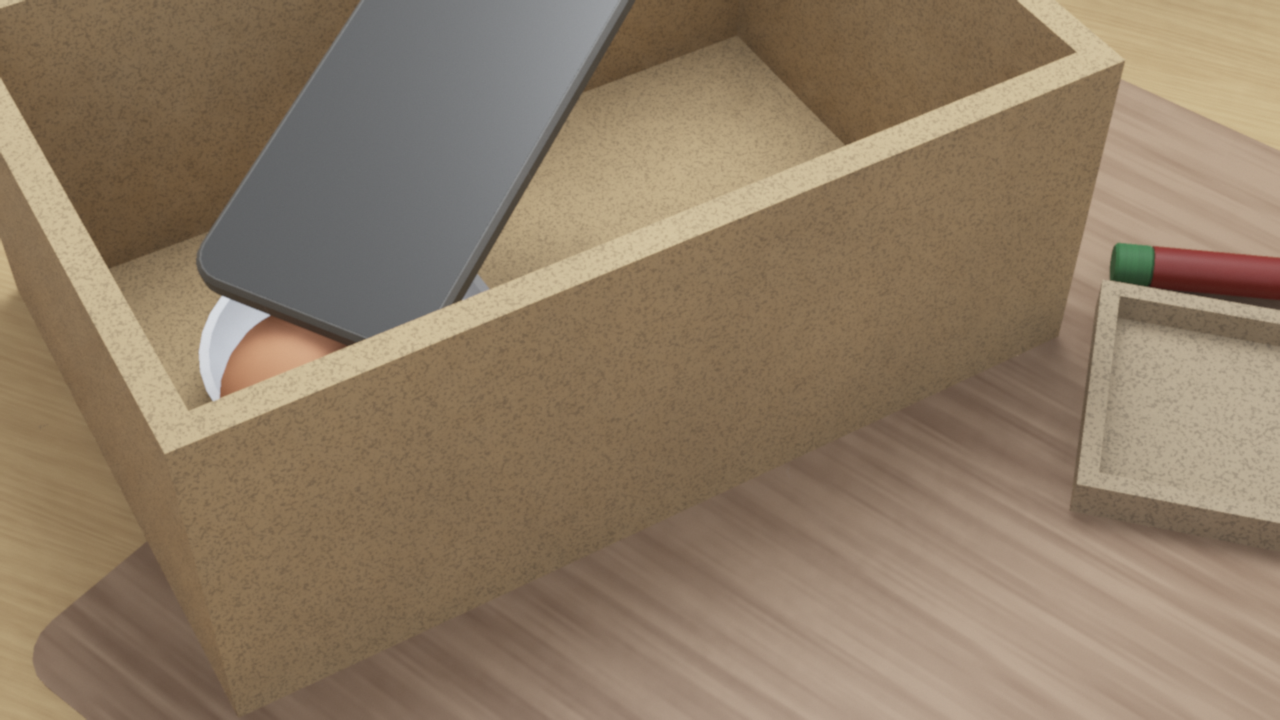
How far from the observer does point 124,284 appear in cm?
67.2

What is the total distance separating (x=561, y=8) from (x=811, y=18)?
152 mm

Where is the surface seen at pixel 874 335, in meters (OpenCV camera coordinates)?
(0.073, -0.008, 0.601)

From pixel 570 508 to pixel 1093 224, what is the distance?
240 millimetres

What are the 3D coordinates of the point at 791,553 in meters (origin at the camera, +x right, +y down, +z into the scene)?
(0.047, 0.060, 0.600)

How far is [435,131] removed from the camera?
567mm

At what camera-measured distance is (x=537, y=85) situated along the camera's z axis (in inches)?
22.51

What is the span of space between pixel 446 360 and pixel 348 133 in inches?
3.97

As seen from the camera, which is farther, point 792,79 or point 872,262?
point 792,79

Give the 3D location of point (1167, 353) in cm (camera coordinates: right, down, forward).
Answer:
(17.8, -0.2, 65.3)

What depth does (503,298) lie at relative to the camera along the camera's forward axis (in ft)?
1.660

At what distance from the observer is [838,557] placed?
0.599 metres

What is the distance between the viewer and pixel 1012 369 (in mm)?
652

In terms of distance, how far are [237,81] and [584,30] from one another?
0.139 meters

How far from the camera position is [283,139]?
0.570 m

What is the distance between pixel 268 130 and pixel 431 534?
0.631 ft

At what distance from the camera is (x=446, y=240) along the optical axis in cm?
54.9

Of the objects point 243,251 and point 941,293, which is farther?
point 941,293

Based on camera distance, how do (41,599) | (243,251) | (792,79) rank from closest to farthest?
(243,251) → (41,599) → (792,79)

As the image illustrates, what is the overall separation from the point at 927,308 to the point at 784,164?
12.8 cm

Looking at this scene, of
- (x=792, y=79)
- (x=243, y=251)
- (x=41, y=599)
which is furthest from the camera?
(x=792, y=79)

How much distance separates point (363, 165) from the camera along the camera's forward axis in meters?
0.563
